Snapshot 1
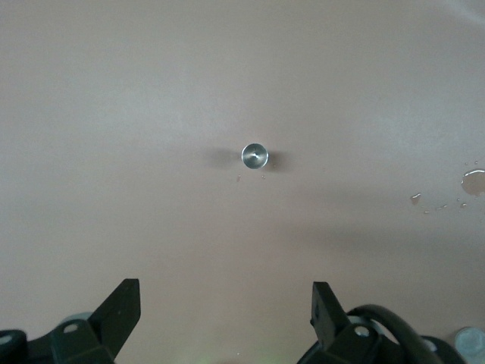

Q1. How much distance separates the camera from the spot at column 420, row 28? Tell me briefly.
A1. About 0.602 meters from the camera.

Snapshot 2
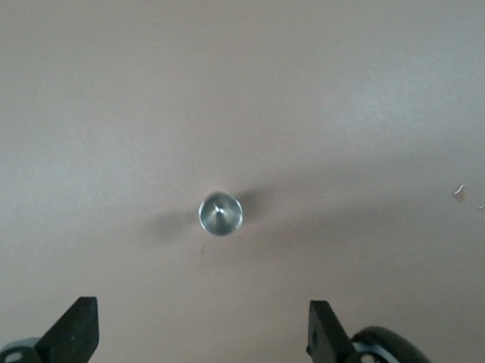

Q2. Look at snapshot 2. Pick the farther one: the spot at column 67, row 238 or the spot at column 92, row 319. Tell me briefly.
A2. It would be the spot at column 67, row 238.

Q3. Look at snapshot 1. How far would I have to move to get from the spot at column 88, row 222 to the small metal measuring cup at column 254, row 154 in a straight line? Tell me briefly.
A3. I get 0.420 meters.

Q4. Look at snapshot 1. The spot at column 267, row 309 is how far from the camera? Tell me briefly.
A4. 0.698 meters or so.

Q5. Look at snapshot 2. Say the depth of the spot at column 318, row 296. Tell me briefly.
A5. I'd estimate 0.533 meters.

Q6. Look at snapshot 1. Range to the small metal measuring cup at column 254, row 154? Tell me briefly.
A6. The camera is 0.650 meters from the small metal measuring cup at column 254, row 154.

